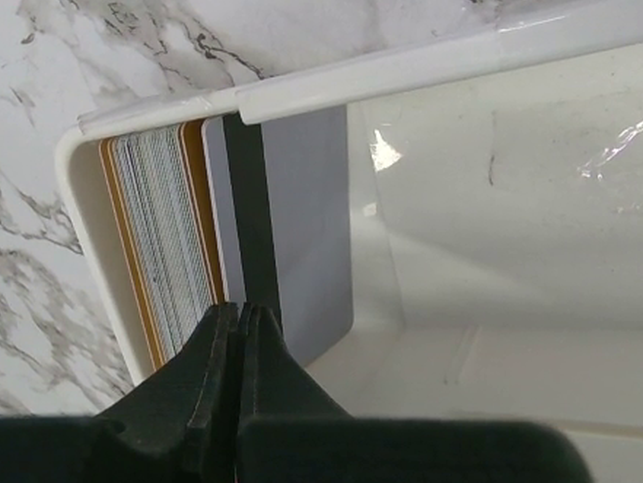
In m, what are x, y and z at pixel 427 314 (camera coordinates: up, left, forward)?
(-0.023, -0.033, 0.185)

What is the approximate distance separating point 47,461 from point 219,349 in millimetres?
77

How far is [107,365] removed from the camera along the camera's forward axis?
28.5 centimetres

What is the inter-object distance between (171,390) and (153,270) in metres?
0.08

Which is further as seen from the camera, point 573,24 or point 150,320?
point 150,320

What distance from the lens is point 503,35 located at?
0.09 meters

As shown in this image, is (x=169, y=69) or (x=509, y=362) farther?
(x=169, y=69)

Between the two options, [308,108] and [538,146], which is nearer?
[308,108]

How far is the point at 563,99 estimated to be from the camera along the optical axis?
14.6 centimetres

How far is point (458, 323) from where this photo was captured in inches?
7.14

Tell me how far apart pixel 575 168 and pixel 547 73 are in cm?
2.5

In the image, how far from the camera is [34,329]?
0.30 m

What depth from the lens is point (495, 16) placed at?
15.0cm

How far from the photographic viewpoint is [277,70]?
181 millimetres

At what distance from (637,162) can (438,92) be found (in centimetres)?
5.1

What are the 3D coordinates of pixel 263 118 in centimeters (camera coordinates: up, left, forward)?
(2.5, 1.2, 11.7)

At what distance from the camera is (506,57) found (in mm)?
93

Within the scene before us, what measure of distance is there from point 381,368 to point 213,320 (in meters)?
0.07

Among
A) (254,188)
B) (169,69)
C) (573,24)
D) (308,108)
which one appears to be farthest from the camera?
(169,69)

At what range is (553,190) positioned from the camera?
0.15 metres

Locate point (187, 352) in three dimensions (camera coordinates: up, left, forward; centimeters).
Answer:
(-2.1, 2.5, 10.5)

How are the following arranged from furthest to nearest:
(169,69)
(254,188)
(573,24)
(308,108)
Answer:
(169,69)
(254,188)
(308,108)
(573,24)

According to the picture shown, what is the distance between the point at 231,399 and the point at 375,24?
0.12 meters
